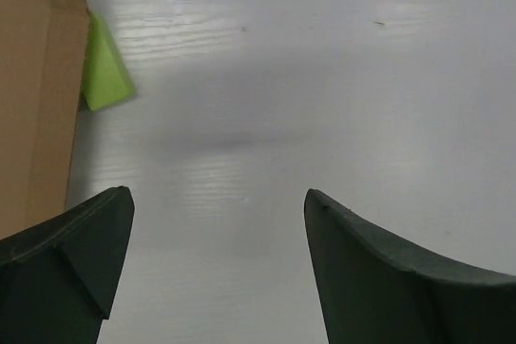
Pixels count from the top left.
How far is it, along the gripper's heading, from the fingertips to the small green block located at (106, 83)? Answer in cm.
~8.1 cm
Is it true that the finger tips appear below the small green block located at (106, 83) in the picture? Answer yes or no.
yes
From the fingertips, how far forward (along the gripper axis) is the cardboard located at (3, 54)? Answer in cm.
~8.9 cm
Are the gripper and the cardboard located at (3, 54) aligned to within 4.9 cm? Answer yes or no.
no
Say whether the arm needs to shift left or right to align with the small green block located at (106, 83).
left
